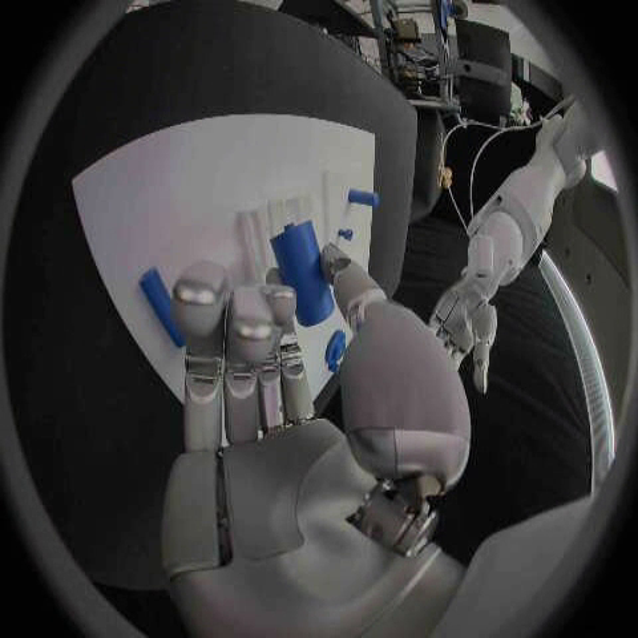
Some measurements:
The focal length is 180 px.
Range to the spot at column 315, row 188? 7.2 inches
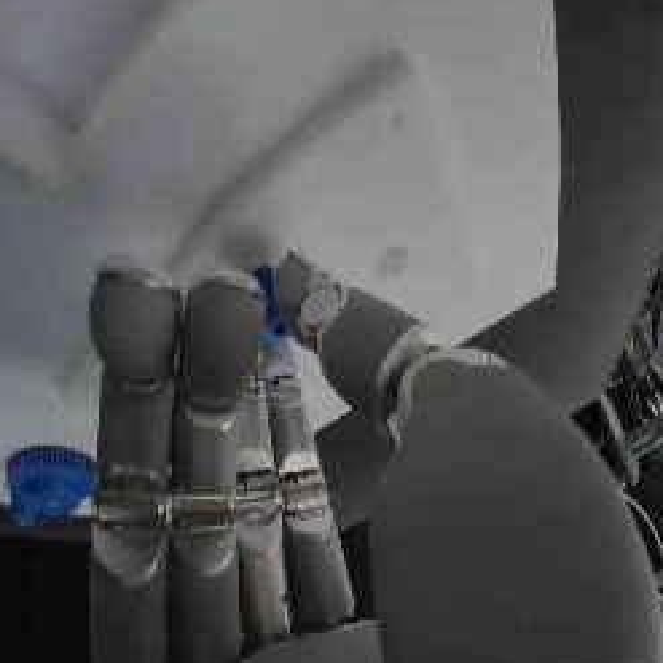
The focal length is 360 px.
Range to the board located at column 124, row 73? 3.1 inches
